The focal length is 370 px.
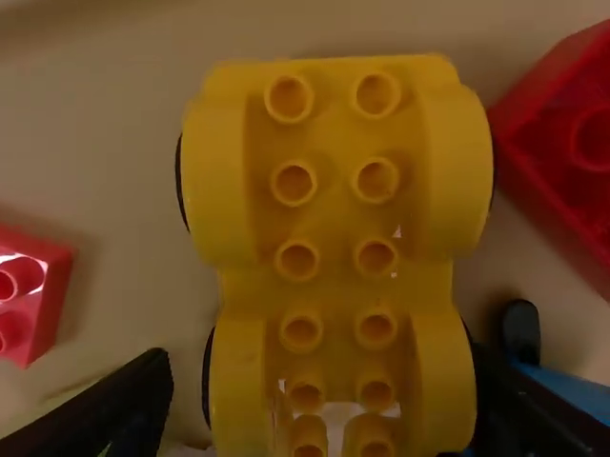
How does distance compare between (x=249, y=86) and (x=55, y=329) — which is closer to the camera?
(x=249, y=86)

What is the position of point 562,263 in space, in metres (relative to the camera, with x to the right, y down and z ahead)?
(0.071, 0.009, 0.104)

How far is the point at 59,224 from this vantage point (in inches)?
4.10

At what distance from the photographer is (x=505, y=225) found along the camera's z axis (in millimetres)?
103

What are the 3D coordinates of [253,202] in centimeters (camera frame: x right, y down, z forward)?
(-1.1, -0.6, 7.0)

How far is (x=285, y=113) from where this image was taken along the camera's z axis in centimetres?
6.9

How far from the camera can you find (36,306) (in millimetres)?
98

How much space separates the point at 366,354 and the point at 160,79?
85mm

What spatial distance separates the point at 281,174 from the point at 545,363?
9.9 cm

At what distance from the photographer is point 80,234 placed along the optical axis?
0.344 feet

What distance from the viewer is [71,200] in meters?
0.10

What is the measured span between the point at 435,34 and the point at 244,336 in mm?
86

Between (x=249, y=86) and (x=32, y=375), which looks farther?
(x=32, y=375)

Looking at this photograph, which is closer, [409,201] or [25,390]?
[409,201]

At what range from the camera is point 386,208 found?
0.235 feet

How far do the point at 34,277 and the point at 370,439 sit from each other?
93mm

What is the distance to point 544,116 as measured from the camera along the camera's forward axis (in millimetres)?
76

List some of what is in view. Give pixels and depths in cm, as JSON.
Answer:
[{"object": "smaller red block", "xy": [30, 295], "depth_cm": 9.7}]
